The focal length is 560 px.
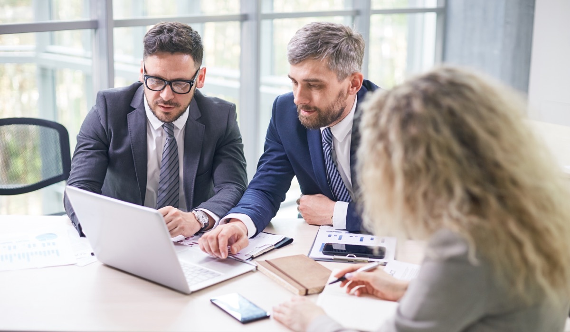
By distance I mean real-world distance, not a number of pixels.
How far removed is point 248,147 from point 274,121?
5.60 ft

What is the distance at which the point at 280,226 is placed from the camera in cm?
213

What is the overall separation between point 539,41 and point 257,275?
4.30 metres

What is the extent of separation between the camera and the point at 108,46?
3.12m

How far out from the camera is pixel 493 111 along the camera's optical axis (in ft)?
3.45

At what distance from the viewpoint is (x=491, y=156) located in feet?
3.32

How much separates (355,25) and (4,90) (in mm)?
2812

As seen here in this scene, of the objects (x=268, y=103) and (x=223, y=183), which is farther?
(x=268, y=103)

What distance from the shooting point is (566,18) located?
470cm

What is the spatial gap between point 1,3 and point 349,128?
1846 millimetres

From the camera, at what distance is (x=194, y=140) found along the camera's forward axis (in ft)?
7.67

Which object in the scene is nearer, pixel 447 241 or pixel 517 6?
pixel 447 241

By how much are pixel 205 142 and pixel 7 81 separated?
52.5 inches

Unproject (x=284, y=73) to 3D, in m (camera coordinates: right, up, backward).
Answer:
(-0.01, 0.71, -4.34)

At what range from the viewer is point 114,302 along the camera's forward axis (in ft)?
4.88

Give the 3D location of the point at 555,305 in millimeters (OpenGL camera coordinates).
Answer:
(522, -269, -1085)

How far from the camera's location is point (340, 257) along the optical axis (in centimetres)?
178

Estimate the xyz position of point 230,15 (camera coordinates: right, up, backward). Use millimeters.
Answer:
(-365, 1013, -3783)

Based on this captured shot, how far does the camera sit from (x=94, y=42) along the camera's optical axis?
126 inches

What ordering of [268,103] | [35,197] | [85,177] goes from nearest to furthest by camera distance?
[85,177] → [35,197] → [268,103]

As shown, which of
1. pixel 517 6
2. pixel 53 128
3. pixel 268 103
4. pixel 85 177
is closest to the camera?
pixel 85 177

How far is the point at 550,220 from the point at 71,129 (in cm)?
289

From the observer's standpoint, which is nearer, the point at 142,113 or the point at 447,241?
the point at 447,241
